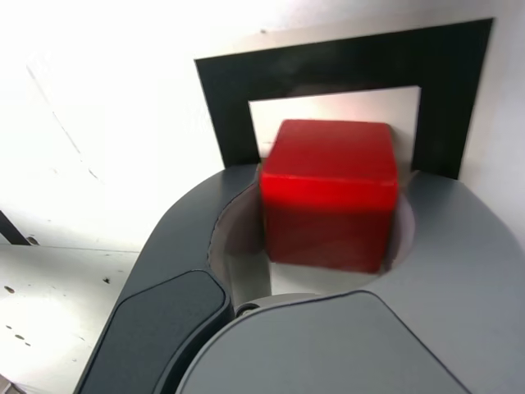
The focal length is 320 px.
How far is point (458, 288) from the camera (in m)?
0.061
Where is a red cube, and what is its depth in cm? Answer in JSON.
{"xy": [329, 172], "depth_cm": 9.4}
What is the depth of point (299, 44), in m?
0.109
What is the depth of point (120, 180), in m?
0.170
